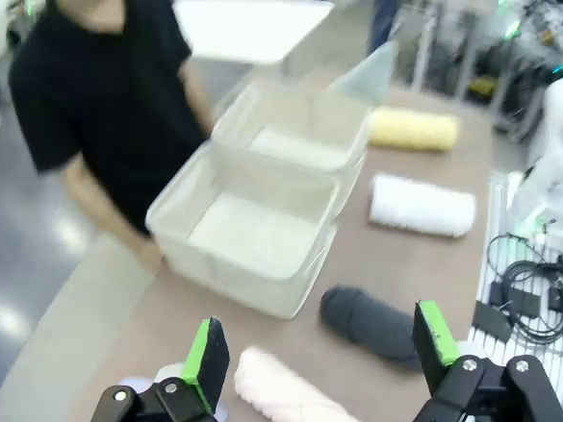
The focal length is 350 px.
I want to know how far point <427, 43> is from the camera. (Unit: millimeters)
1963 millimeters
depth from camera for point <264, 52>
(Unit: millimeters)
1156 millimeters
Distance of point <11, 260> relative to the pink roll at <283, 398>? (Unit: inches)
85.6 inches
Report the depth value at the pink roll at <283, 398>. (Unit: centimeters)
44.0 centimeters
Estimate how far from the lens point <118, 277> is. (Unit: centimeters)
162.2 centimeters
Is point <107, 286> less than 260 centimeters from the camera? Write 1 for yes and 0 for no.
1
